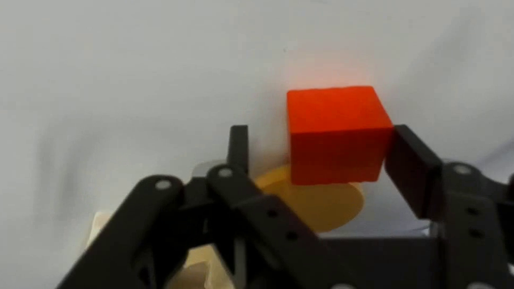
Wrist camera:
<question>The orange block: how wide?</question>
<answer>around 0.041 m</answer>
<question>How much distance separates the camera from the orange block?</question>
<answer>around 0.155 m</answer>
